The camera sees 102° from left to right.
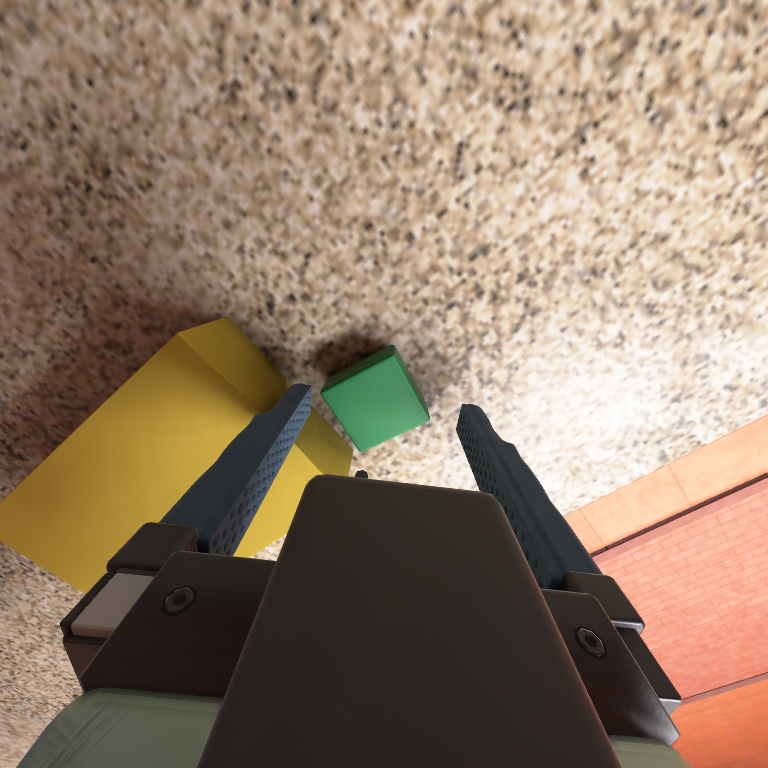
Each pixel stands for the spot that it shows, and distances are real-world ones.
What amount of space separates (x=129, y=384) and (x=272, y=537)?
0.105 m

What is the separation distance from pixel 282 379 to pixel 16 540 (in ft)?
0.581

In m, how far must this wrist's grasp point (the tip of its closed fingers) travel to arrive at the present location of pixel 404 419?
0.012

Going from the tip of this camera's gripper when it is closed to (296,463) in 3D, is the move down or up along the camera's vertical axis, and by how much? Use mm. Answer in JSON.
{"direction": "down", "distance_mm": 27}

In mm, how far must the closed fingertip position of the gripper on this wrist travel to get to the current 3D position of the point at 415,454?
52

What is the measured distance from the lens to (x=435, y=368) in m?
0.180

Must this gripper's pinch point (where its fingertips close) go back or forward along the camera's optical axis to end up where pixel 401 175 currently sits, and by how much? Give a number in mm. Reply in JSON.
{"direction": "back", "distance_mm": 23}

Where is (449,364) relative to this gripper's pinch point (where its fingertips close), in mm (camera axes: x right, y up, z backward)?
(38, 25, -11)

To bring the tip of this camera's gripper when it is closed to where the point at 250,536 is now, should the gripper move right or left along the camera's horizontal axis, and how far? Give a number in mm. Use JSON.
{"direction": "left", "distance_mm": 75}

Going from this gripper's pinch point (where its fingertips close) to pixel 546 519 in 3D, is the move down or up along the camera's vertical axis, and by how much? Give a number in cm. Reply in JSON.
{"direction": "down", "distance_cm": 2.7}

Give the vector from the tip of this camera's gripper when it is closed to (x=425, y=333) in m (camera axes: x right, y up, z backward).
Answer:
(0.023, 0.042, -0.005)

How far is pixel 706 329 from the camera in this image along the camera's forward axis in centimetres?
16.9

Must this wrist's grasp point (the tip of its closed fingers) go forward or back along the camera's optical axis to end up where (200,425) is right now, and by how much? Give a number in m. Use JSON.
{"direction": "back", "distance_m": 0.022}

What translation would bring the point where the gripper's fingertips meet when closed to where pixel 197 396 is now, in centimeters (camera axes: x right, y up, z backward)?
(-8.6, 0.7, 2.8)

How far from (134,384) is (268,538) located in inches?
4.09

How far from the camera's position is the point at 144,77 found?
5.29 inches

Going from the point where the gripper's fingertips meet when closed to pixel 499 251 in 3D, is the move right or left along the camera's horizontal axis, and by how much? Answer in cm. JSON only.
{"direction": "right", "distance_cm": 5.8}

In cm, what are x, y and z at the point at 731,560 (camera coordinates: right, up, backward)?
(167.0, -84.8, -147.3)

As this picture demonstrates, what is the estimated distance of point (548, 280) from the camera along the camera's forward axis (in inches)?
6.35

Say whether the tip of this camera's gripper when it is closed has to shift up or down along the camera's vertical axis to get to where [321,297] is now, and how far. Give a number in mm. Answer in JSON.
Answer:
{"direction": "up", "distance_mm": 60}
